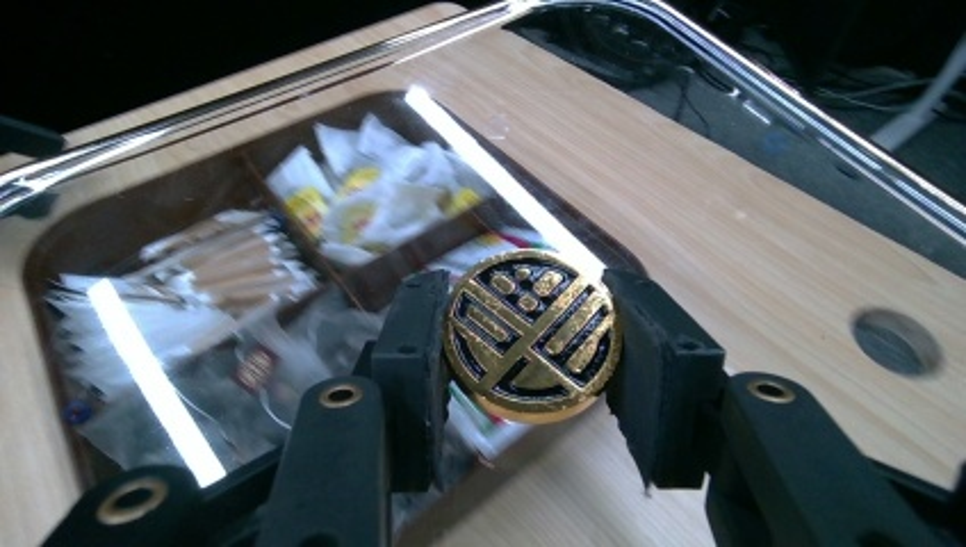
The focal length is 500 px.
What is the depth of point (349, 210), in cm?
29.2
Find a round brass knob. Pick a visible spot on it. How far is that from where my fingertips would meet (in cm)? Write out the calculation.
Where the fingertips would meet: pixel (521, 302), depth ~ 11.2 cm
Round brass knob: pixel (531, 336), depth ~ 9.1 cm
Ahead = object depth - fingertip depth = 9.1 - 11.2 = -2.1 cm
Right of the fingertips ~ 0.0 cm
Down from the fingertips ~ 0.5 cm
Distance = sqrt(ahead**2 + right**2 + down**2) = sqrt((-2.1)**2 + 0.0**2 + 0.5**2) = 2.2 cm
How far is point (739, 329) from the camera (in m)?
0.307
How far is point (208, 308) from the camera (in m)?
0.245
